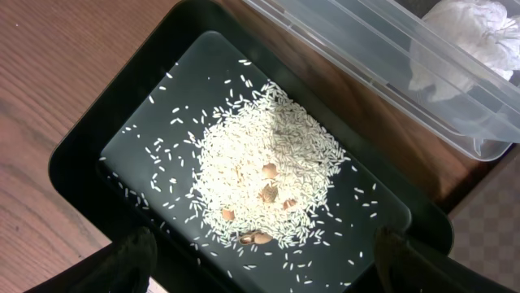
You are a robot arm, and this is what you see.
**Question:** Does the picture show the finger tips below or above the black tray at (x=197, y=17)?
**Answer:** below

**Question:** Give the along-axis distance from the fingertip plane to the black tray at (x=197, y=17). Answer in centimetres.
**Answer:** 16.2

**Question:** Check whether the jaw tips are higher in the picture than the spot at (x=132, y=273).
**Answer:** yes

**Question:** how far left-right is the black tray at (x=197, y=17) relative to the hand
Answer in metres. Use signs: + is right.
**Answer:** -0.051

